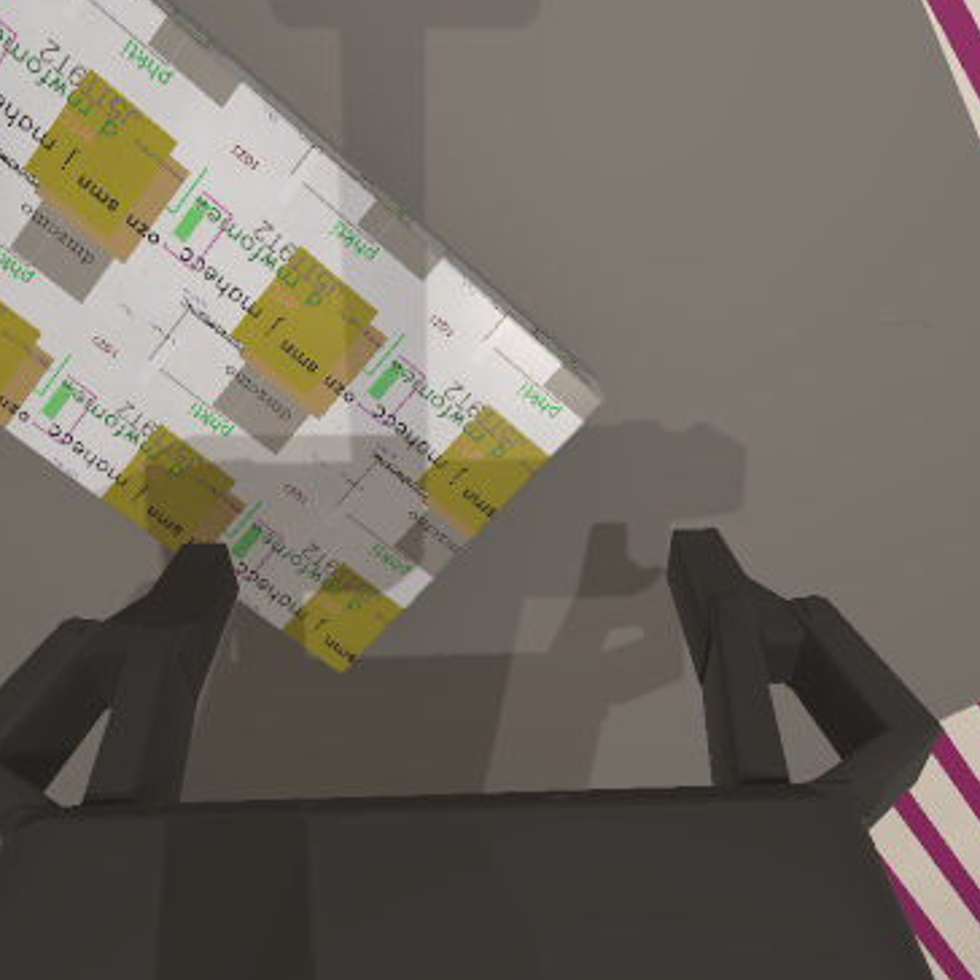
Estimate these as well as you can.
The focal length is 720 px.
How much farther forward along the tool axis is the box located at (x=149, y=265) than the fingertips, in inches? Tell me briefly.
2.1 in in the pointing direction.
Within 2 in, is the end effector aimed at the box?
nope
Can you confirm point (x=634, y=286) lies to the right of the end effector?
yep
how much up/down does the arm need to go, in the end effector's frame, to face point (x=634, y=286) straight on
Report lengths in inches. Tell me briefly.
Estimate: 1.3 in up.
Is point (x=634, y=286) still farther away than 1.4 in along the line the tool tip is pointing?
yep
